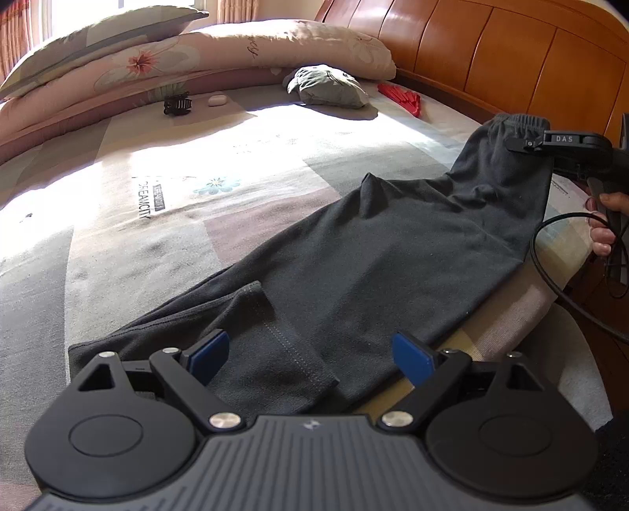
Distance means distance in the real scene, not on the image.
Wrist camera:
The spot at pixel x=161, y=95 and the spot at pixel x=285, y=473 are 36.1 inches apart.
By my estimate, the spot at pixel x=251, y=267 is 9.9 inches from the camera.
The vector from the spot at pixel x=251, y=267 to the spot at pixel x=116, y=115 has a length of 29.7 inches.
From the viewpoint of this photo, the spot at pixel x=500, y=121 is 12.5 inches away.
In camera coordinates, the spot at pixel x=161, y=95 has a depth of 26.0 inches.
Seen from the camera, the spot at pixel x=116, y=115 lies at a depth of 24.3 inches.
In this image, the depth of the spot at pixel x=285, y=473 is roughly 1.8 inches.
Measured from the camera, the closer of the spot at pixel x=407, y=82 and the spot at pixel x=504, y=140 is the spot at pixel x=504, y=140.
